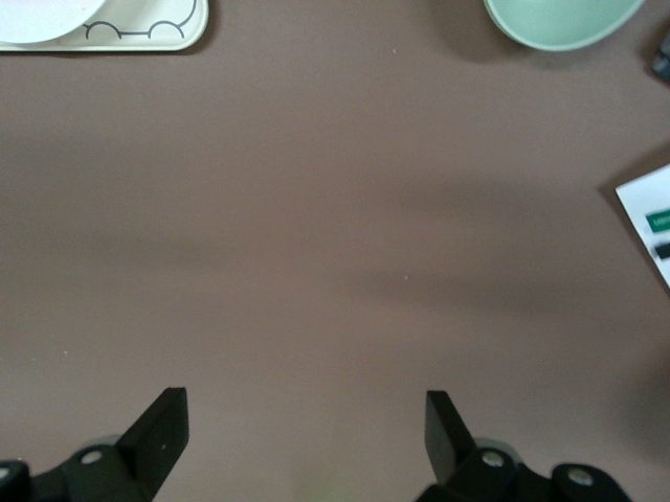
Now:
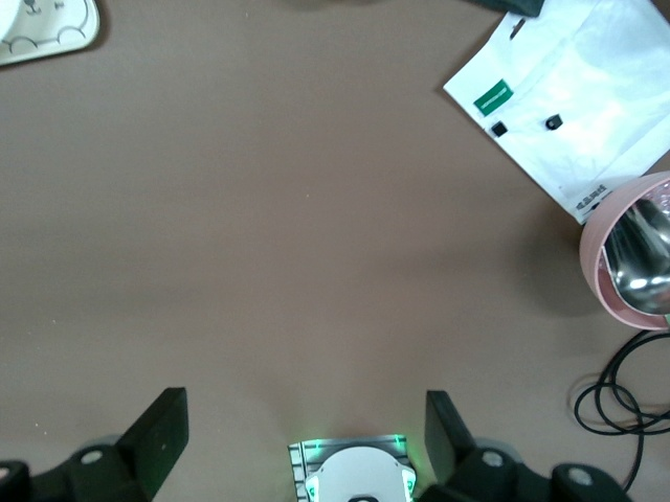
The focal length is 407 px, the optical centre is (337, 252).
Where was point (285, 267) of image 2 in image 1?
[356, 349]
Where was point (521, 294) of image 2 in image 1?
[624, 432]
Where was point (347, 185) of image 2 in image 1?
[457, 275]
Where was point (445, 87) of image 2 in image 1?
[617, 190]
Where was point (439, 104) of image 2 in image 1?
[599, 205]
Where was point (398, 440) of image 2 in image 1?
out of view
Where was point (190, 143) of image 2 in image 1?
[280, 189]
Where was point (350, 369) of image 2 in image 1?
[398, 470]
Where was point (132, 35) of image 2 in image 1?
[242, 45]
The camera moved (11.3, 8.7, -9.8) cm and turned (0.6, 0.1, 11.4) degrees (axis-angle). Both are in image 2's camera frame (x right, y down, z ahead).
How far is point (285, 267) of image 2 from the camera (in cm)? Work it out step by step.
Match in image 1: (356, 349)
Lens distortion: small
Corrected for the turn = (356, 349) rotated by (-0.6, -0.1, -11.4) degrees = (375, 348)
Parallax in x = 375 − 285 = 90 px
Pixels from centre = 375 − 337 = 38 px
Depth = (focal length × move right − pixels from centre × move ahead) ÷ parallax = (407 × 11.3 − 38 × (-9.8)) ÷ 90 = (4599.1 − (-372.4)) ÷ 90 = 4971.5 ÷ 90 = 55.2 cm
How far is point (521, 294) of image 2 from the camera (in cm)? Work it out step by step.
Match in image 1: (624, 432)
Lens distortion: small
Corrected for the turn = (624, 432) rotated by (-0.6, -0.1, -11.4) degrees = (654, 376)
Parallax in x = 654 − 521 = 133 px
Pixels from centre = 654 − 337 = 317 px
Depth = (focal length × move right − pixels from centre × move ahead) ÷ parallax = (407 × 11.3 − 317 × (-9.8)) ÷ 133 = (4599.1 − (-3106.6)) ÷ 133 = 7705.7 ÷ 133 = 57.9 cm
